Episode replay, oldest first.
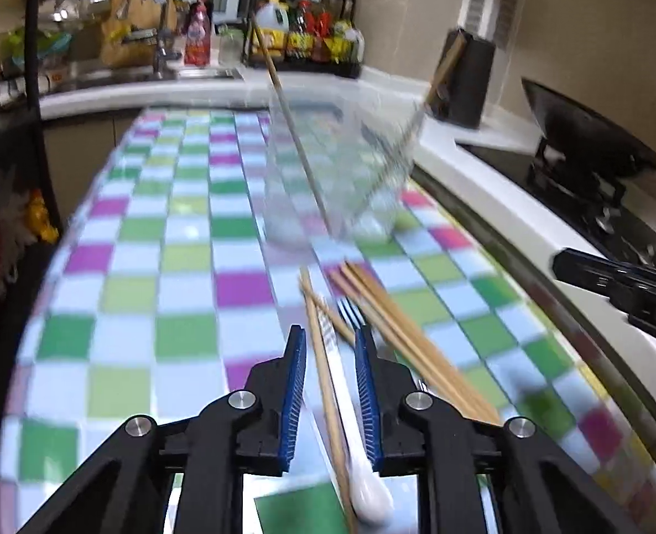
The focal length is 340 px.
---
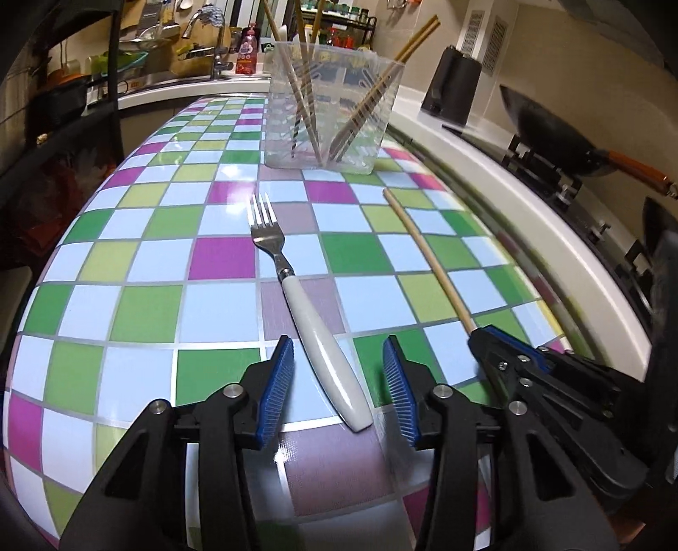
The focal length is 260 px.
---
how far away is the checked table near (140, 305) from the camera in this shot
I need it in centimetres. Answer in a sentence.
Measured from the camera, the checked table near (140, 305) is 13.1 centimetres away.

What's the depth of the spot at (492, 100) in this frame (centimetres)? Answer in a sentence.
From the viewpoint of this photo, the spot at (492, 100) is 77.8 centimetres away.

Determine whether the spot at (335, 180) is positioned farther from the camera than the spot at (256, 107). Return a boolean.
False

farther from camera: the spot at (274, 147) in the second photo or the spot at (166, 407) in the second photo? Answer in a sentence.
Between the spot at (274, 147) in the second photo and the spot at (166, 407) in the second photo, the greater distance from the camera belongs to the spot at (274, 147) in the second photo.

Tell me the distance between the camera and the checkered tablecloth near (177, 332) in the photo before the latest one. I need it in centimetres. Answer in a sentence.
Along the camera's viewing axis, the checkered tablecloth near (177, 332) in the photo before the latest one is 23.7 centimetres out.

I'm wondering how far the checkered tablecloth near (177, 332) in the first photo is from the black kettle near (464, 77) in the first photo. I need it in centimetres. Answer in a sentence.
distance from the black kettle near (464, 77) in the first photo to the checkered tablecloth near (177, 332) in the first photo is roughly 78.7 centimetres

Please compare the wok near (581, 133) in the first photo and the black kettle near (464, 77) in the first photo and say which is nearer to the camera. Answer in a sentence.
Looking at the wok near (581, 133) in the first photo and the black kettle near (464, 77) in the first photo, the camera sits closer to the wok.

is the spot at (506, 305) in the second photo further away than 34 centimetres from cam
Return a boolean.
False

